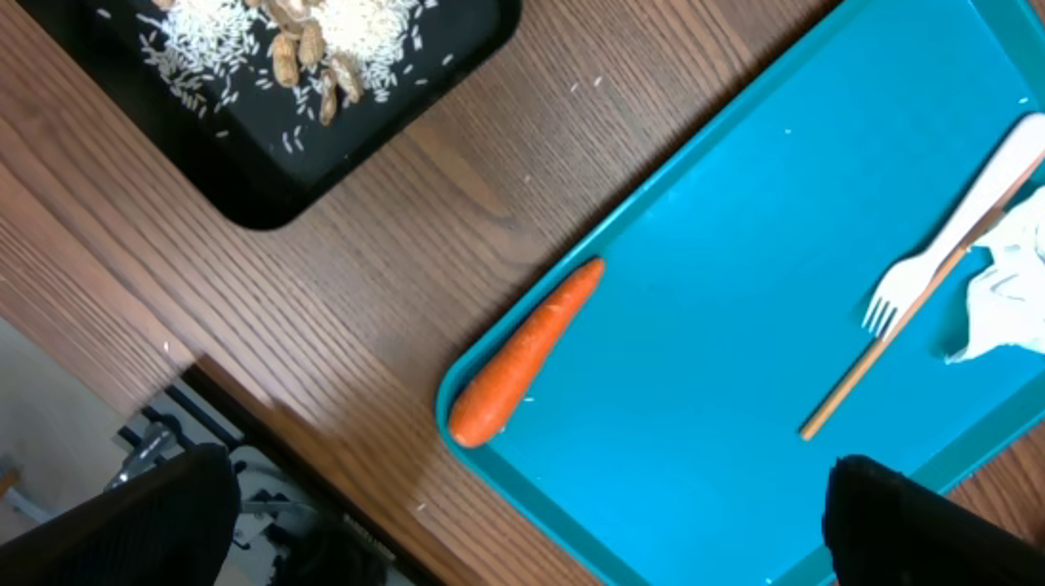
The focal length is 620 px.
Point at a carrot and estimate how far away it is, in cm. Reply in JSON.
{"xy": [486, 403], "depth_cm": 36.0}
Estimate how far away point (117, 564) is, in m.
0.069
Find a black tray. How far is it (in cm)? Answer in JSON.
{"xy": [256, 180], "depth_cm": 34.2}
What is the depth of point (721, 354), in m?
0.388
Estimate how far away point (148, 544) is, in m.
0.074
